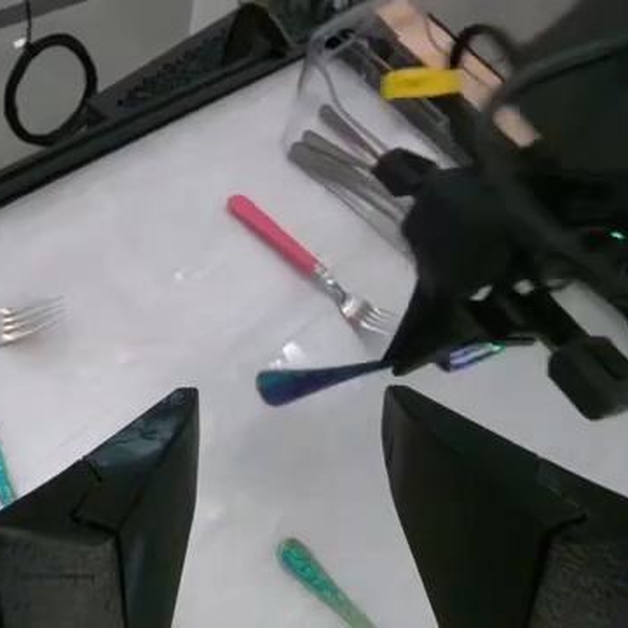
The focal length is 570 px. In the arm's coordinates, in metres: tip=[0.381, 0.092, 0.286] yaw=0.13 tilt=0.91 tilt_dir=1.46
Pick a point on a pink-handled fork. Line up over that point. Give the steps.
Pink-handled fork: at (368, 316)
Where the gripper would land: (115, 573)
Gap right in the picture ≈ 0.191 m
Gap up in the picture ≈ 0.204 m
Picture right, in the arm's axes = (cos(yaw), sin(yaw)) = (cos(0.13), sin(0.13)) = (0.992, 0.130)
Picture up, in the arm's axes = (-sin(yaw), cos(yaw)) = (-0.130, 0.992)
Move = gap right * picture right + gap up * picture up = 0.191 * (0.992, 0.130) + 0.204 * (-0.130, 0.992) = (0.163, 0.227) m
Goal = tip + move = (0.381, 0.092) + (0.163, 0.227) = (0.544, 0.319) m
Distance to move = sqrt(0.163^2 + 0.227^2) = 0.279 m
Lined up before the move (within 0.02 m)? 0.279 >= 0.02, so no
